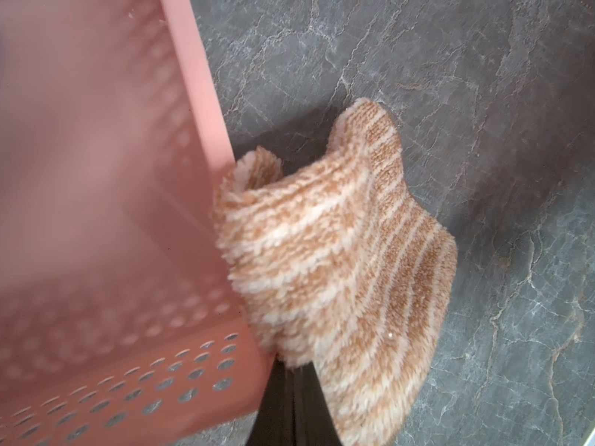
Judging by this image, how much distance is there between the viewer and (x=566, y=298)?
220 mm

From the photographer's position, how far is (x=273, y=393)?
0.234 ft

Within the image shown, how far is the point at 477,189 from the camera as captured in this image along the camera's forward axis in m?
0.210

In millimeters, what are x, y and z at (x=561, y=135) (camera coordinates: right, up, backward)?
(235, 73, -225)

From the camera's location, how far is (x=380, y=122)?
0.168 m

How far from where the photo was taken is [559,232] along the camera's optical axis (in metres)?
0.221

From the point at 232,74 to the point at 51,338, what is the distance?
20.7 centimetres

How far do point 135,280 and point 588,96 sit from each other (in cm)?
40.8

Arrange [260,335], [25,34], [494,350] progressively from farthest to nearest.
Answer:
[494,350]
[25,34]
[260,335]

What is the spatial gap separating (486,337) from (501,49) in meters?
0.230

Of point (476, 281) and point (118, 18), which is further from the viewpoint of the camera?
point (476, 281)

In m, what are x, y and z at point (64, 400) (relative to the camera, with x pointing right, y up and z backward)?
(-0.133, -0.094, -0.140)

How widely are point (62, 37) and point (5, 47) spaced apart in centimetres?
3.4

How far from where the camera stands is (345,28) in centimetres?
19.6

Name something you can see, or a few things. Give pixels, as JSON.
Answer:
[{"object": "fabric", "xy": [333, 270]}]

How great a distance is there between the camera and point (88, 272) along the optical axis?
0.535ft

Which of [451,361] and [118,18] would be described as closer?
[118,18]

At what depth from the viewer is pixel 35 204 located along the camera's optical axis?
0.159 meters
